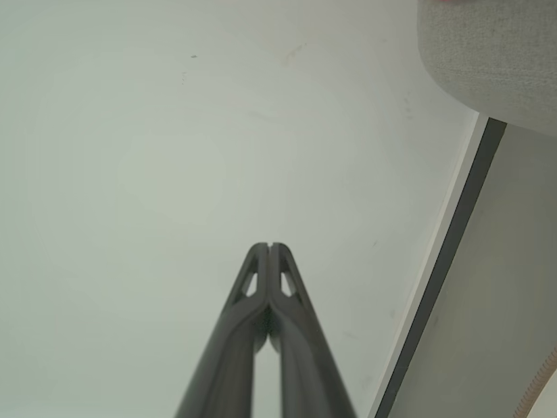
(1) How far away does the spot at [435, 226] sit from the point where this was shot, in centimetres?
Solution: 71.0 centimetres
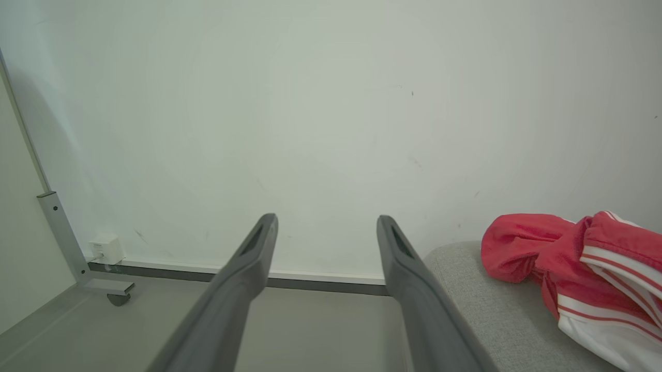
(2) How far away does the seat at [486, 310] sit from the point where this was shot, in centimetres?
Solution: 31.3 centimetres
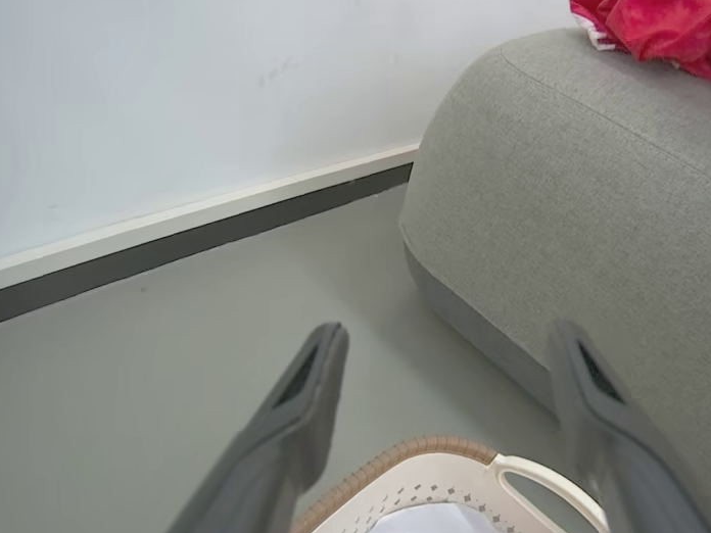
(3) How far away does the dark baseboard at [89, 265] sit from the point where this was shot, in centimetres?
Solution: 56.8 centimetres
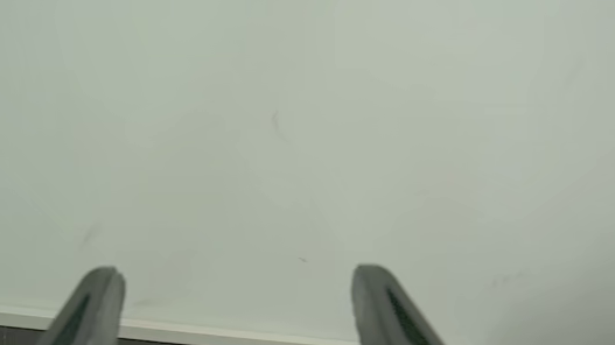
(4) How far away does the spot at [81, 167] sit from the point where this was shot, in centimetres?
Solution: 64.1 centimetres
